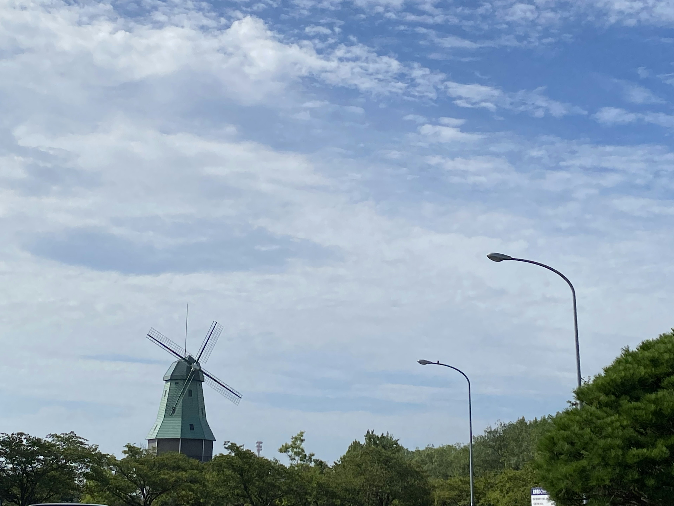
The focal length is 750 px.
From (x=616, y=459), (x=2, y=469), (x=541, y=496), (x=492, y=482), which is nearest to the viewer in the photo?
(x=616, y=459)

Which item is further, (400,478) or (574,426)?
(400,478)

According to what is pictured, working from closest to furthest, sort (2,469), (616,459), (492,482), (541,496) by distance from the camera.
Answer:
(616,459) → (541,496) → (2,469) → (492,482)

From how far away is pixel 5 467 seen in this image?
52.0m

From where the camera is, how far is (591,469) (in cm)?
1677

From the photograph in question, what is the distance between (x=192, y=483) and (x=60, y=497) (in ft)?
40.0

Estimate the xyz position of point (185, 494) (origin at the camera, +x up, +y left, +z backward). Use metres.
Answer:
(-20.26, 12.72, -63.19)

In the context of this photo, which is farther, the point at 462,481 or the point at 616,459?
the point at 462,481

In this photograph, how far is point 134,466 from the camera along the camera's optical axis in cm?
6175

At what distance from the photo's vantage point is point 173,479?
62344mm

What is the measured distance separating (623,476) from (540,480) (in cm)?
240

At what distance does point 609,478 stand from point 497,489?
45267 millimetres

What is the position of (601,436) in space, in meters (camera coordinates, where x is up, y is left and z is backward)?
(-4.14, -5.99, -16.98)

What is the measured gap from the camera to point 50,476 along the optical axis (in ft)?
172

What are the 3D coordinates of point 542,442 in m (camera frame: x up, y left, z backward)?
(-4.65, -5.05, -18.44)

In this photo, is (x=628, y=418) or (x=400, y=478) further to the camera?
(x=400, y=478)

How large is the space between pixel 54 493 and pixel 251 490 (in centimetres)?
1446

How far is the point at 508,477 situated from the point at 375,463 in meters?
13.2

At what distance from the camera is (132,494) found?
6231 centimetres

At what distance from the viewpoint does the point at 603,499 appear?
16922 mm

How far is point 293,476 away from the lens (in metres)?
60.6

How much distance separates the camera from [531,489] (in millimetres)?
46938

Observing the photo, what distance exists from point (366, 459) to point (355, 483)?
2.84 meters
